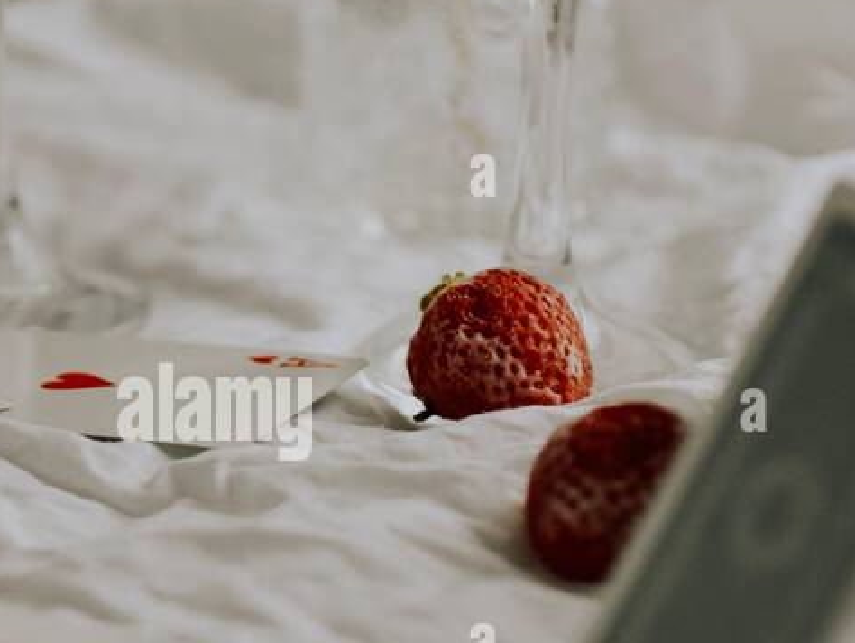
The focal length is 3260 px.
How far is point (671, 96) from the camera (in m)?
0.770
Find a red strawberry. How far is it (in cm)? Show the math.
Location: (597, 484)
Edges: (545, 562), (652, 401)
Apparent span = sqrt((652 - 545)^2 + (562 - 401)^2) = 193 px
Real span ≈ 2.7 cm
Distance = focal length * real span / apparent span = 3260 * 2.7 / 193 = 45.6 cm
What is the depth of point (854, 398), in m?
0.378
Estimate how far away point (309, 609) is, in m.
0.447
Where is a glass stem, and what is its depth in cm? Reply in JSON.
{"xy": [549, 60], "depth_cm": 57.6}
